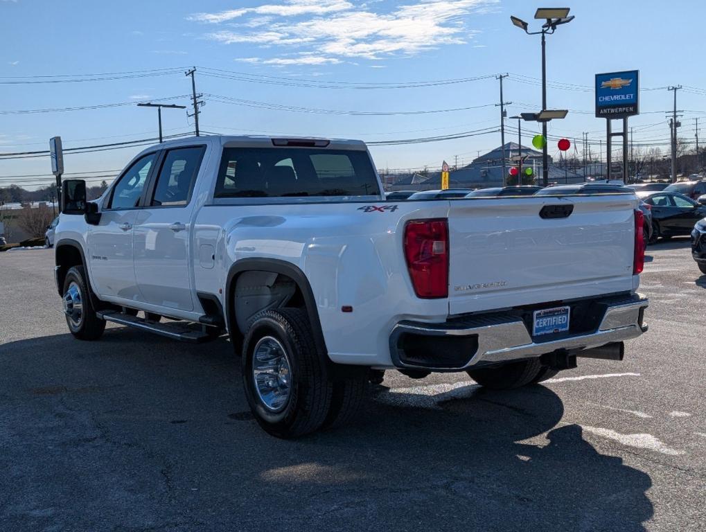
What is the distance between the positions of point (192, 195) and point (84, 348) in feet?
9.14

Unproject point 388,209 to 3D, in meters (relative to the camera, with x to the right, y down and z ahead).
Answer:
(0.20, -0.31, 4.39)

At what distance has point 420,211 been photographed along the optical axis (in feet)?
14.1

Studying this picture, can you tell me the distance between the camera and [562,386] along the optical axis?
249 inches

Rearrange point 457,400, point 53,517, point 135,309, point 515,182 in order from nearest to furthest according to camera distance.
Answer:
point 53,517, point 457,400, point 135,309, point 515,182

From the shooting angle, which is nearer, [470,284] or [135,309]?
[470,284]

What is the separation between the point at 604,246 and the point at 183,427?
3065mm

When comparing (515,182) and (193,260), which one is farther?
(515,182)

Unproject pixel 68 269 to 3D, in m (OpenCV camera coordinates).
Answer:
(-3.26, 0.04, 9.04)

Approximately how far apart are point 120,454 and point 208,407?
113 cm

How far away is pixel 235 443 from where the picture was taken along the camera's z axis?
5.02 meters

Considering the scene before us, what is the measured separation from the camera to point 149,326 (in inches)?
276

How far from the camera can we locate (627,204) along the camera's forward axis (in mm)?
5281

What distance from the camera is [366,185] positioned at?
7.22 metres

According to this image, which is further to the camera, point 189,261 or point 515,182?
point 515,182

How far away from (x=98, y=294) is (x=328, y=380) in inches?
162

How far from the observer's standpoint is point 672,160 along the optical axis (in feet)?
261

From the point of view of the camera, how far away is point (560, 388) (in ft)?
20.6

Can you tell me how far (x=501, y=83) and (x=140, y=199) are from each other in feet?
239

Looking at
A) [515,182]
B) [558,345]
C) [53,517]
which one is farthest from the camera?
[515,182]

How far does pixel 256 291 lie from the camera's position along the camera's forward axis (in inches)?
225

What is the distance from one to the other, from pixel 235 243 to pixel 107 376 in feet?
7.48

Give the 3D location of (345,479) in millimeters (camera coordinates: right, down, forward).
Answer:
(-42, 1173, 4328)
